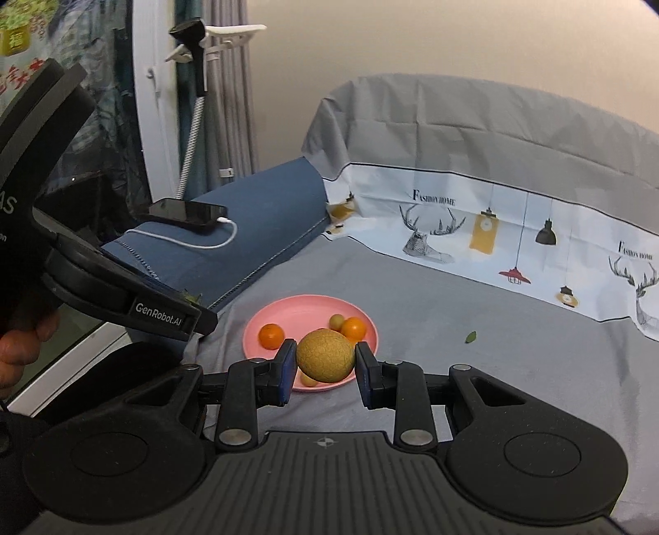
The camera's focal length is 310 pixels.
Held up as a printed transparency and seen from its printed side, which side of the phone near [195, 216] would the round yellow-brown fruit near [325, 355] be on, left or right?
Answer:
Right.
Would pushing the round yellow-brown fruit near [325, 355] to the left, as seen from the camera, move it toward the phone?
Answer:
Yes.
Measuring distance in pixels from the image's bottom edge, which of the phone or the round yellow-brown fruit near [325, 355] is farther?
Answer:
The phone.
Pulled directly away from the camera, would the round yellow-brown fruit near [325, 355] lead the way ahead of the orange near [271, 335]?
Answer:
No.
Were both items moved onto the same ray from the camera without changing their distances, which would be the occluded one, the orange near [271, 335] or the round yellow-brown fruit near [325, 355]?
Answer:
The orange.
